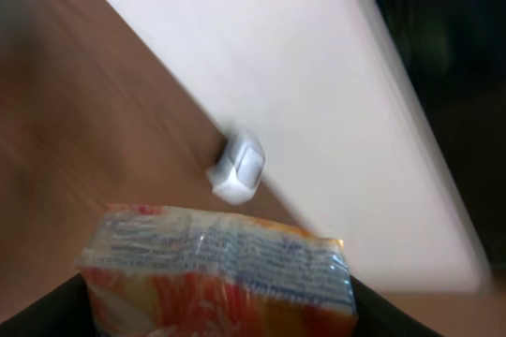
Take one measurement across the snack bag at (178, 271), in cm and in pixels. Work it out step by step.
True size ≈ 6.3 cm
Edges: (80, 270), (348, 273)
Size in pixels = √((348 - 80)² + (273 - 270)²) = 268 px
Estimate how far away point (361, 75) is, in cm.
53.5
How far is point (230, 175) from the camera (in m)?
0.63
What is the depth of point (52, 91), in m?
0.46
